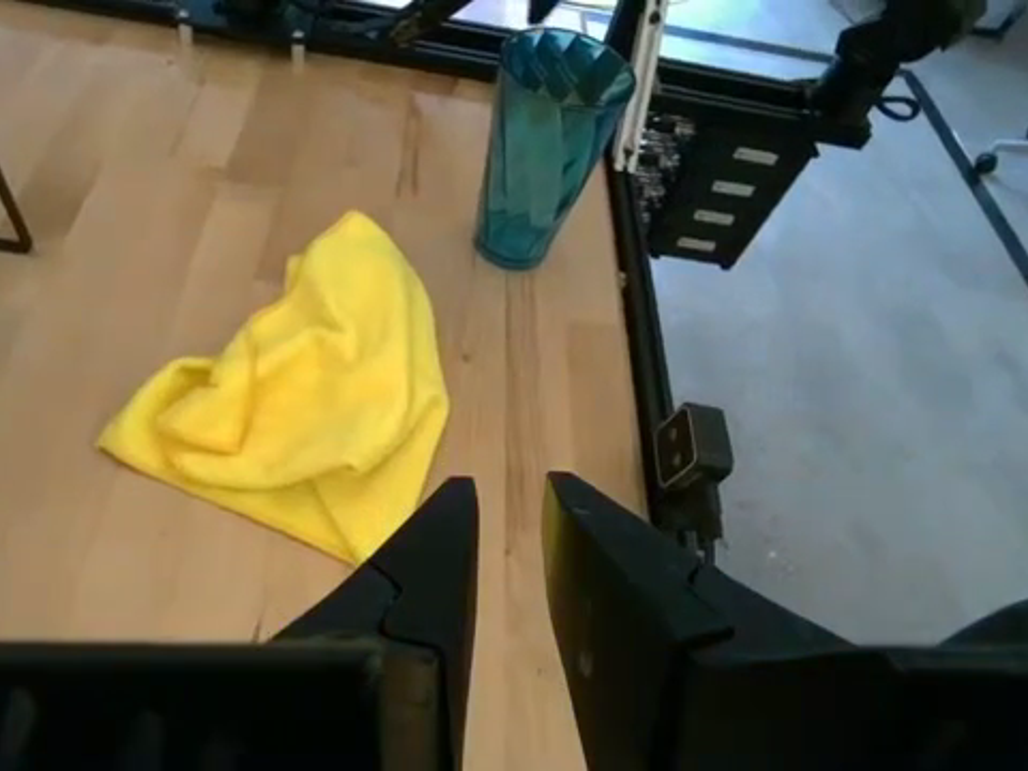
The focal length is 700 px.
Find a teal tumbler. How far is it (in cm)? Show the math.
Location: (564, 88)
Edge pixels: (490, 142), (598, 158)
Span in pixels = sqrt((598 - 490)**2 + (158 - 142)**2) = 109 px
Actual span ~ 7.6 cm
Distance = focal length * actual span / span in pixels = 700 * 7.6 / 109 = 48.8 cm
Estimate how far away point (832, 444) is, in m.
1.638
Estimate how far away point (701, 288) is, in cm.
187.5
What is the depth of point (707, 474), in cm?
42.7
